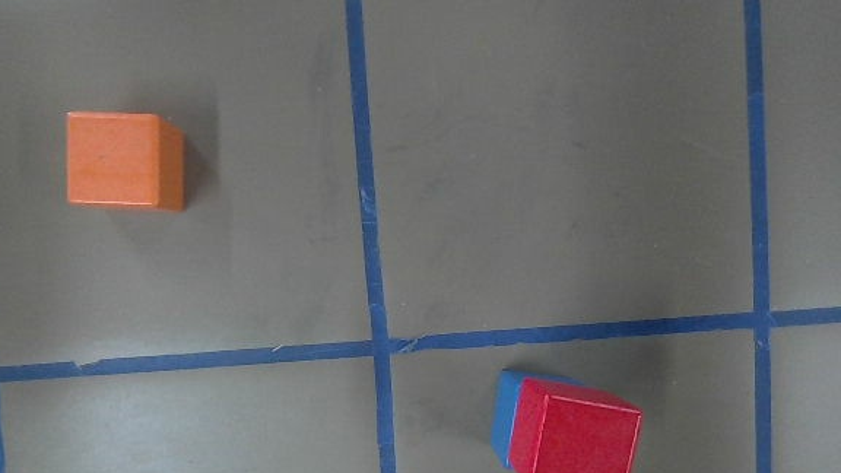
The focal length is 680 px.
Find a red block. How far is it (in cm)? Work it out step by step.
Location: (573, 447)
Edges: (514, 430), (633, 451)
Size in the image = √((633 - 514)² + (451 - 430)²) = 121 px
Real size ≈ 6.0 cm
Depth = focal length × real size / size in the image = 680 × 6.0 / 121 = 33.7 cm
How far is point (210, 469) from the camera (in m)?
0.427
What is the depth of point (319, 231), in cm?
41.2
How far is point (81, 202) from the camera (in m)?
0.363
